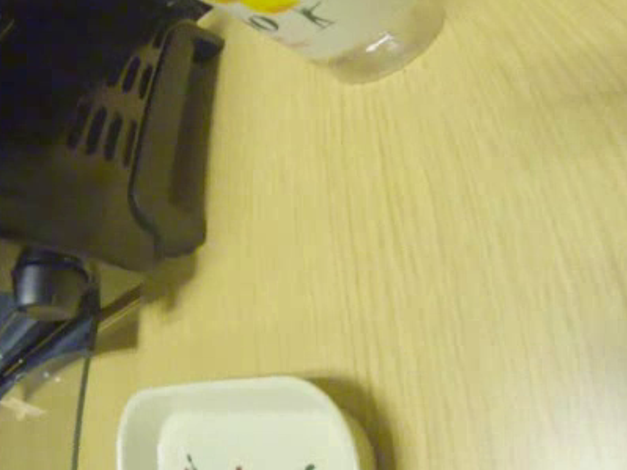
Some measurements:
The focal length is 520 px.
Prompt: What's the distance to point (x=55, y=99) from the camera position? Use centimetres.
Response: approximately 20.3 cm

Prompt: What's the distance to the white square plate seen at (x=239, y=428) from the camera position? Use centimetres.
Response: approximately 17.2 cm

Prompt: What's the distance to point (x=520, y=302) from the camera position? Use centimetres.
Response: approximately 12.4 cm

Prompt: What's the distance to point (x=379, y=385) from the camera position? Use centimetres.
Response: approximately 14.4 cm

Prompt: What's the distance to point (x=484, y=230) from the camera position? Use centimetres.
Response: approximately 14.0 cm

